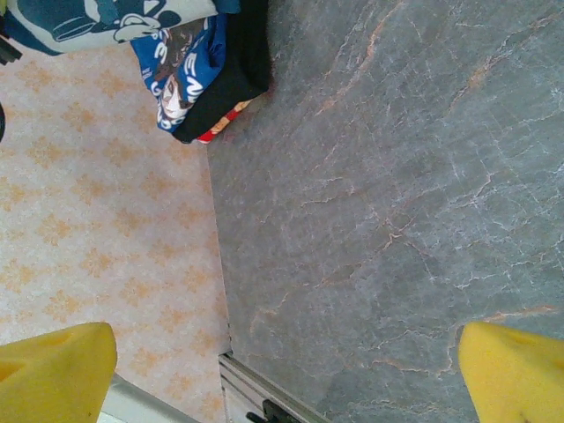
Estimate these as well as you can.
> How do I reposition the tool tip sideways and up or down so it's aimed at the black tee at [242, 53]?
0.056 m left, 0.059 m up
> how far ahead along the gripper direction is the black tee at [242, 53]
0.418 m
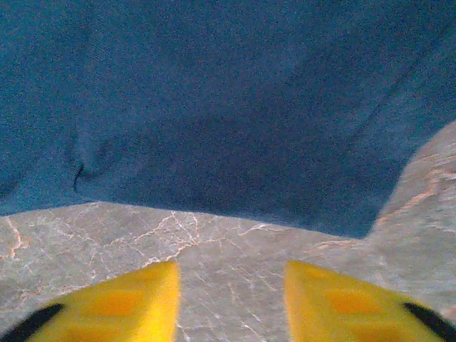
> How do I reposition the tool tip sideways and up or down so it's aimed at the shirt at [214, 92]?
0.007 m left, 0.051 m up
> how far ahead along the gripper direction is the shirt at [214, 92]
0.046 m
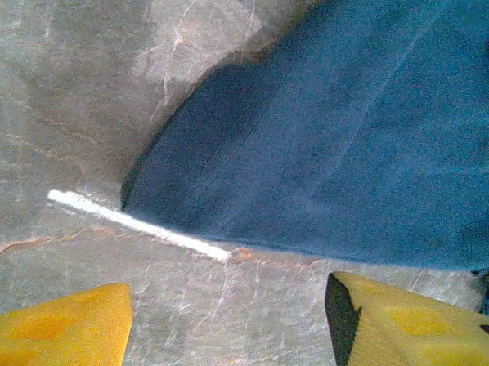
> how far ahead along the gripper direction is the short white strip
0.044 m
